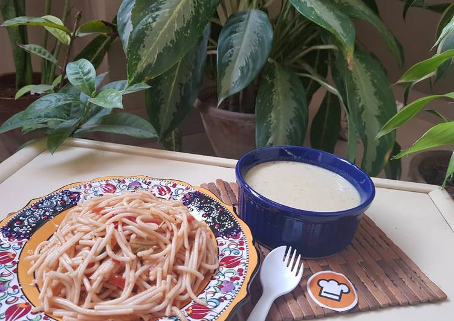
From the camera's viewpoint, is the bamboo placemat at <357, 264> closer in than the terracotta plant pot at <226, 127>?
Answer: yes
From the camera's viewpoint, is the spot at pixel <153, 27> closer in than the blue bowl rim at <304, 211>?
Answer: no
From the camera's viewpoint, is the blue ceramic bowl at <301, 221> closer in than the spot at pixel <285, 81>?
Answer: yes
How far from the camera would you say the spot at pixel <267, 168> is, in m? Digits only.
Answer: 0.644
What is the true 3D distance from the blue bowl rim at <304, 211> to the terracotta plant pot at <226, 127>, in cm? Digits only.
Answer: 37.3
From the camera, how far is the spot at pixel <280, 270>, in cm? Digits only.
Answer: 55.3
